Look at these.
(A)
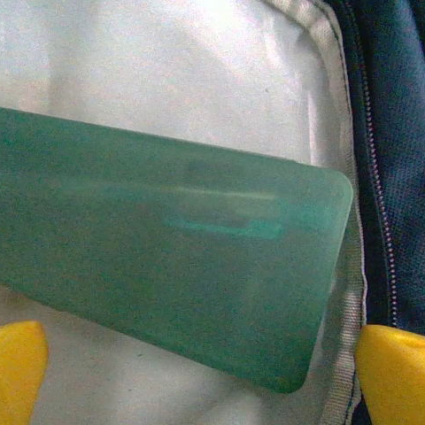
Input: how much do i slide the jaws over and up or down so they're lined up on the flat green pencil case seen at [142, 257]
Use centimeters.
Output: 1.9 to the left, 1.0 up
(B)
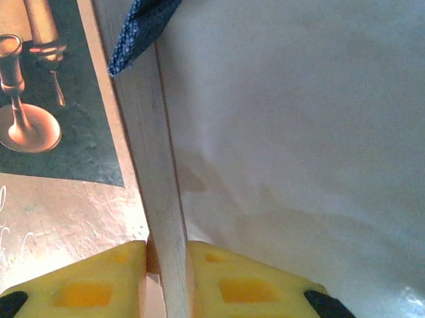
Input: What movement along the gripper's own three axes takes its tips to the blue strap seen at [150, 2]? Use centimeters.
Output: 0.4 to the left, 6.7 up, 0.6 forward
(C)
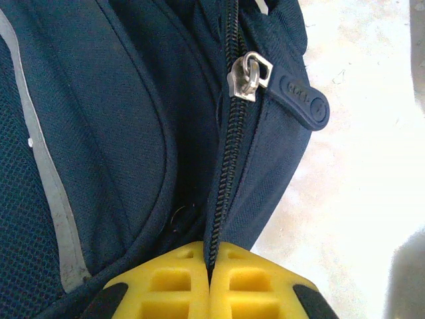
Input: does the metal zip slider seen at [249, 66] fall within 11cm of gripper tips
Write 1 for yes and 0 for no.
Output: 1
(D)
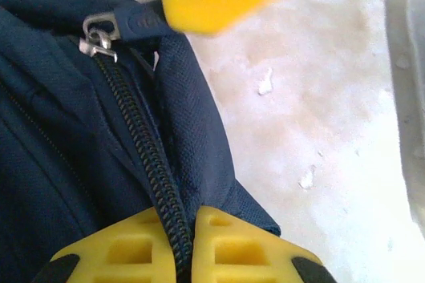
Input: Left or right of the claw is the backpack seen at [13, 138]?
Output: left
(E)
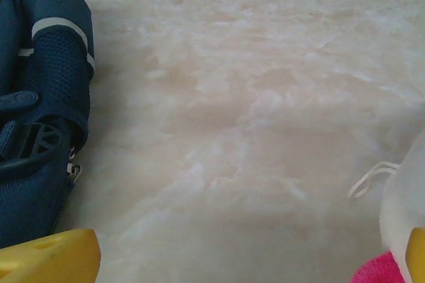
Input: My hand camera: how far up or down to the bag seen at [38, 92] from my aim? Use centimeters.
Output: 0.9 up
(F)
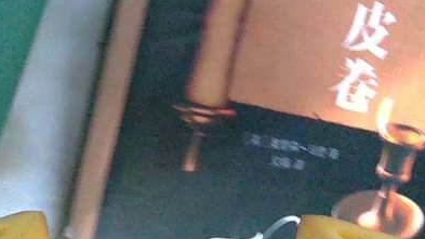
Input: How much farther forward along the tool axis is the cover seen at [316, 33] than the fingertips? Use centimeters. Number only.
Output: 4.2
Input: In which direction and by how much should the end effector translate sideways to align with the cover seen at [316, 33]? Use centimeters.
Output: 3.9 to the right
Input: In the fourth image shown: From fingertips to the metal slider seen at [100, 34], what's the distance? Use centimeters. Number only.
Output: 6.2
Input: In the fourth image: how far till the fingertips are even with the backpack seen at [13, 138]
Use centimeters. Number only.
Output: 2.1
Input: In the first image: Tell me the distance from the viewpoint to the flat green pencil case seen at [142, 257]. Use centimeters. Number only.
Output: 11.3
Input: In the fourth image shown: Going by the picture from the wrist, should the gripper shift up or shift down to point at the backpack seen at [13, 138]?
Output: up
